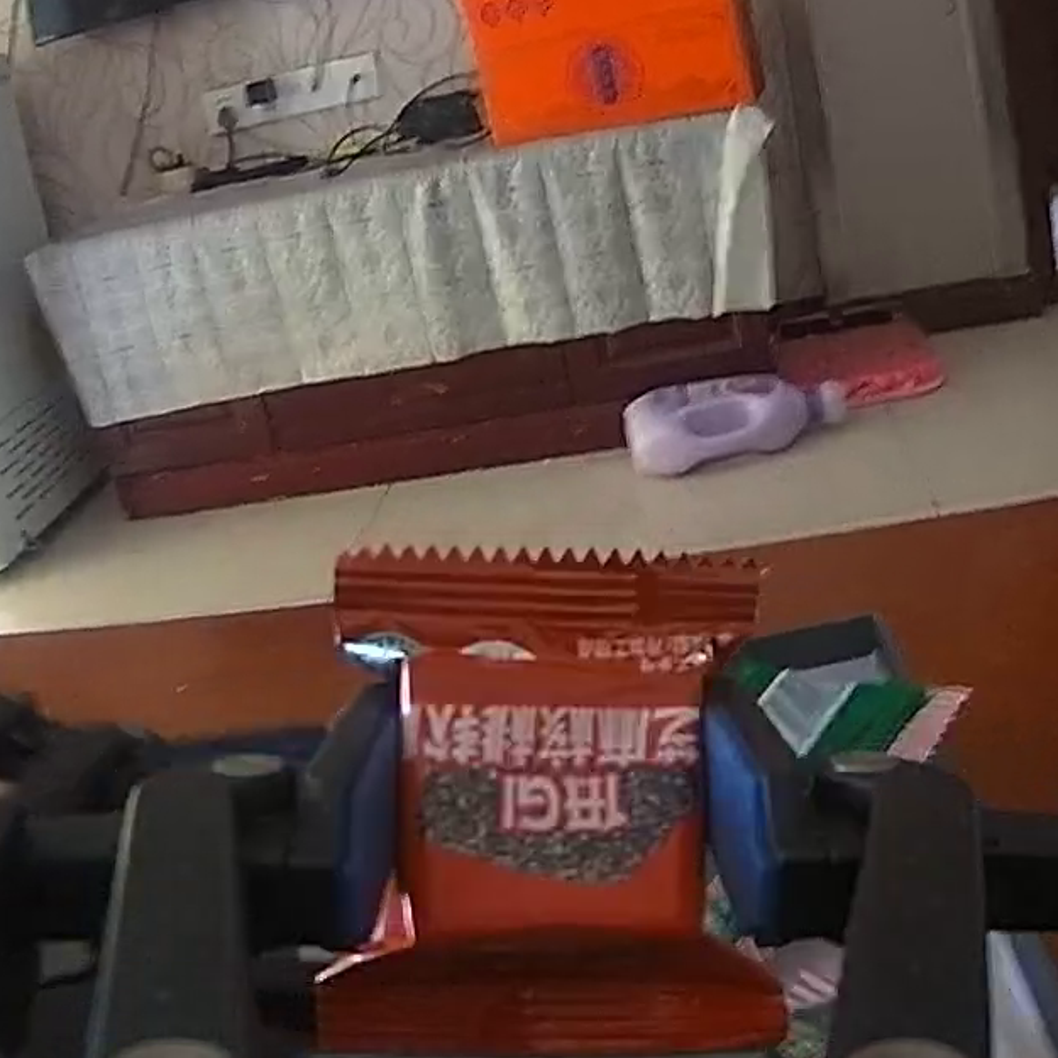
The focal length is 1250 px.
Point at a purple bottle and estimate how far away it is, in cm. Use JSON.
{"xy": [706, 422], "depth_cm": 186.3}
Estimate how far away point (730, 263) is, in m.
1.892
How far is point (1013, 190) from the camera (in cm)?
223.0
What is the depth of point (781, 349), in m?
2.199
